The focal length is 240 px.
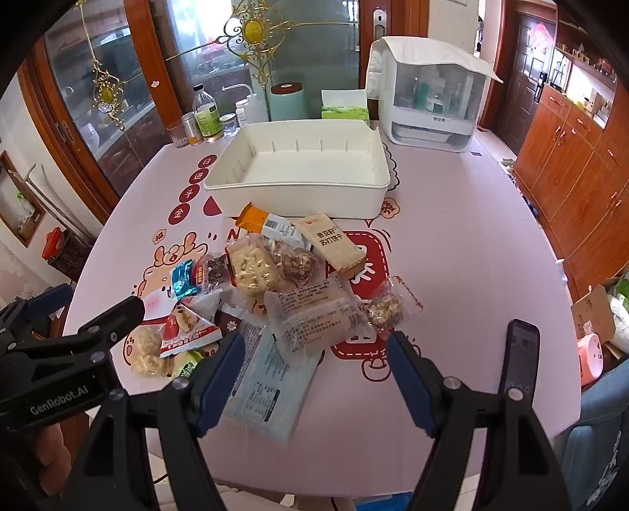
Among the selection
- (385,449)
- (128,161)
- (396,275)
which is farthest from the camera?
(128,161)

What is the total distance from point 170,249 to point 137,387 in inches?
10.51

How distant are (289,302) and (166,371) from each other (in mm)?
217

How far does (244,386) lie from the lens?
0.243m

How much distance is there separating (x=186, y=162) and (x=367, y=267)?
59.6cm

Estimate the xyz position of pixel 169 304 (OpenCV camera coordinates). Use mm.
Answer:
(-245, 58, 348)

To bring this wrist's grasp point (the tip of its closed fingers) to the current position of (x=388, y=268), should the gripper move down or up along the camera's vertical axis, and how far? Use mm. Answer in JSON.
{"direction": "up", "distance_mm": 39}

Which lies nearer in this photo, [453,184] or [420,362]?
[420,362]

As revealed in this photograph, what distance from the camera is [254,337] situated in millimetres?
281

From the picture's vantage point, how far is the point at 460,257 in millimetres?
359

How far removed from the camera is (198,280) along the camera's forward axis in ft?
1.173

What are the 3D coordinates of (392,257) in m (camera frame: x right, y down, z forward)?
(0.121, -0.020, 0.367)

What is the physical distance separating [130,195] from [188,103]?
366 mm

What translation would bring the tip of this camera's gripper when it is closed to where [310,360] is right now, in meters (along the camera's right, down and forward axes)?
(-0.007, 0.074, 0.152)

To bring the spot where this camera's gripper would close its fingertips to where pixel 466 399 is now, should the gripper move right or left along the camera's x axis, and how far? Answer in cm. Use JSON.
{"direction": "right", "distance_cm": 5.2}

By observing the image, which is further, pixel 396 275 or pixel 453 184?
pixel 453 184

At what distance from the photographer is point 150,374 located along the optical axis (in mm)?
262

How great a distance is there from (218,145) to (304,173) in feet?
1.094

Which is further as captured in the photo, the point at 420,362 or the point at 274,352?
the point at 274,352

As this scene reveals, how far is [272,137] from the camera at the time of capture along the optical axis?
1.662 feet

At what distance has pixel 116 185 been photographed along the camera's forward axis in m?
0.888

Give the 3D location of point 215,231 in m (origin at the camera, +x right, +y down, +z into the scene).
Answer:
(-0.187, -0.073, 0.421)

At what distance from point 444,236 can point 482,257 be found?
8.3 cm

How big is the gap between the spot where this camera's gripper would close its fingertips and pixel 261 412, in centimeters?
17.3

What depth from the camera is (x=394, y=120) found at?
470 mm

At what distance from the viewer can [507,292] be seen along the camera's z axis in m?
0.317

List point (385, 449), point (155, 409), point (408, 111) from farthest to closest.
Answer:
point (408, 111) → point (385, 449) → point (155, 409)
